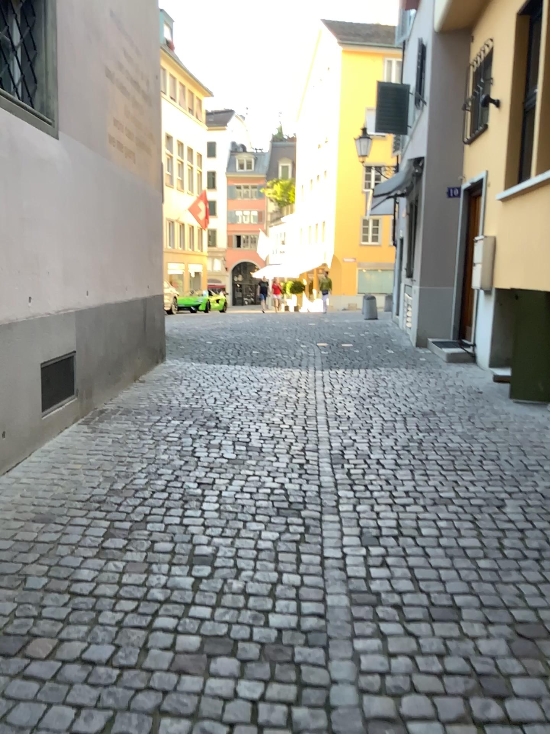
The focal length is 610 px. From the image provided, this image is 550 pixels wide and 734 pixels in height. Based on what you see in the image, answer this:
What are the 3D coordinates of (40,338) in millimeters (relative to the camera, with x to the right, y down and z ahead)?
(-1537, -135, 4000)

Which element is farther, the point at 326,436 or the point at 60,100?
the point at 326,436

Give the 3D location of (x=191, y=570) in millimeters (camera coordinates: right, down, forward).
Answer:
(-348, 899, 2586)

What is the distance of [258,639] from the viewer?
2.12 m

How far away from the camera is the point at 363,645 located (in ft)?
6.95

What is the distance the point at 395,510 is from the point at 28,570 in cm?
186

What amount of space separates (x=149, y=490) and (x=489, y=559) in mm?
1855

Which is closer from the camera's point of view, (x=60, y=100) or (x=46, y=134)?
(x=46, y=134)

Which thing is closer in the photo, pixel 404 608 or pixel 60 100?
pixel 404 608

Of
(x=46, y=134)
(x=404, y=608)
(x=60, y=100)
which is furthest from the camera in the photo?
(x=60, y=100)

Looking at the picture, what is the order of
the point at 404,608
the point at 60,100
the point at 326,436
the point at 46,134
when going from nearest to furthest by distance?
the point at 404,608, the point at 46,134, the point at 60,100, the point at 326,436

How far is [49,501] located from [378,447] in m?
2.33

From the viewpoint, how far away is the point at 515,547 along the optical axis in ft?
9.29

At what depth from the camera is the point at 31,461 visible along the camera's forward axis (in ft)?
12.8

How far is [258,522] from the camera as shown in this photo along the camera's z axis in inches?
123

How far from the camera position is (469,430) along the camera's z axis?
16.0 feet

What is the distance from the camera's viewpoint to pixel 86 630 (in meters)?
2.11

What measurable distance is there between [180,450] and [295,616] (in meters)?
2.18

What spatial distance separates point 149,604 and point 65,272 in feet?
9.23

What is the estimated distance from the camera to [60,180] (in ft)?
13.8

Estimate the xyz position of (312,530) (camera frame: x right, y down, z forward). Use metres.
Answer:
(0.19, 0.86, 3.05)

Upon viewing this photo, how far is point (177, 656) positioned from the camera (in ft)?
6.56

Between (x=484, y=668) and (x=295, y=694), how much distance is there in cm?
63
